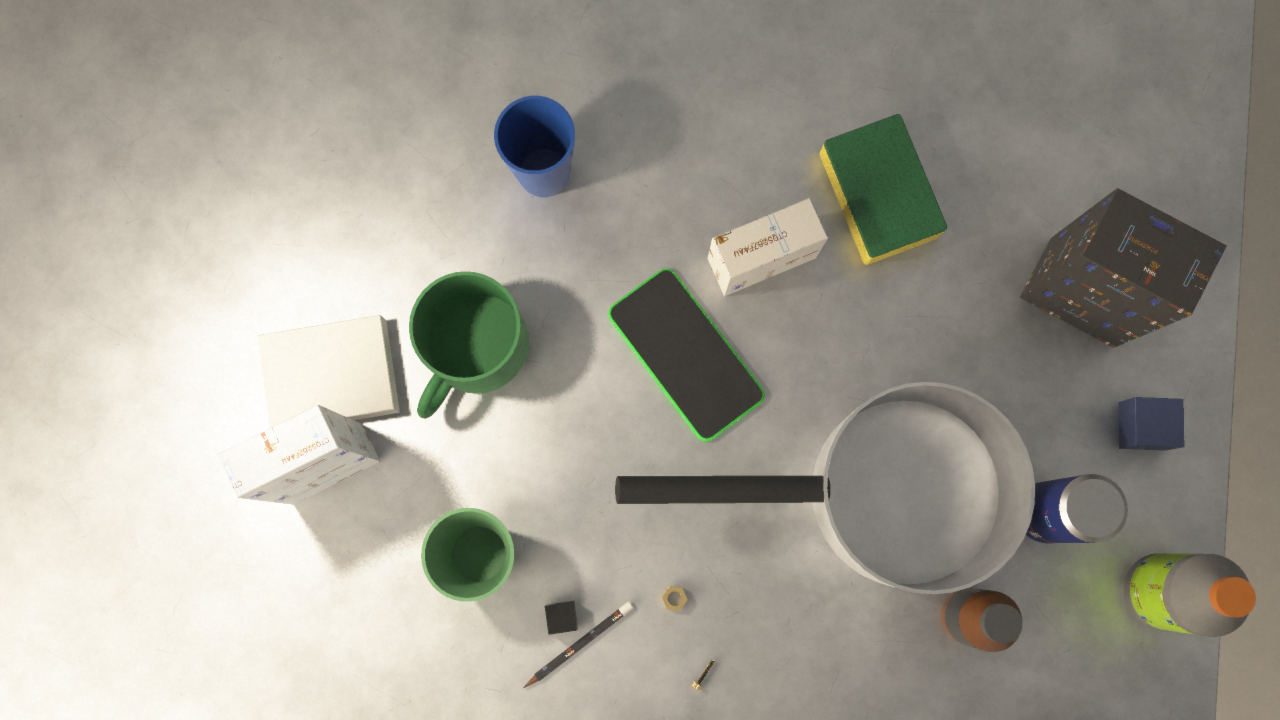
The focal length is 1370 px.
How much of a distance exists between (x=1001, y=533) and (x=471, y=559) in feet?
1.48

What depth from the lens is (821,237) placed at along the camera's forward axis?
113.7 cm

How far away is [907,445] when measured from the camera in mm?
1192

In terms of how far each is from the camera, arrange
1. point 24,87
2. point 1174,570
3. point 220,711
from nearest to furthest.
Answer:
1. point 1174,570
2. point 220,711
3. point 24,87

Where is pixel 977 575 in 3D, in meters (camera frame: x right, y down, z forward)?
(0.273, 0.174, 1.104)

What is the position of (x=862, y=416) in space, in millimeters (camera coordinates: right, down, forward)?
(195, 49, 1196)

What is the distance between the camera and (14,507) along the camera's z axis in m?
1.19

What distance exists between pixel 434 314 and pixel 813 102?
0.39 meters

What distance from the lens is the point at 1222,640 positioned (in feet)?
6.84

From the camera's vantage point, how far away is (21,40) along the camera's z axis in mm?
1246

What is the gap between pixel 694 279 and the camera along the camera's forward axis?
1216 millimetres

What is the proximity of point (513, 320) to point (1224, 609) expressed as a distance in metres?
0.62

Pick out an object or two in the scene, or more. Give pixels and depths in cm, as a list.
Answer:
- box (766,246): 113.6 cm
- phone (686,354): 119.9 cm

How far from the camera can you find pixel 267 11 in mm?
1250

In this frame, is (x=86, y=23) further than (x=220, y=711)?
Yes

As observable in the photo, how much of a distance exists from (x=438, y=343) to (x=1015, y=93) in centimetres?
56.7

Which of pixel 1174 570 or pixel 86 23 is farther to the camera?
pixel 86 23

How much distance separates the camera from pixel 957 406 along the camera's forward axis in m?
1.16
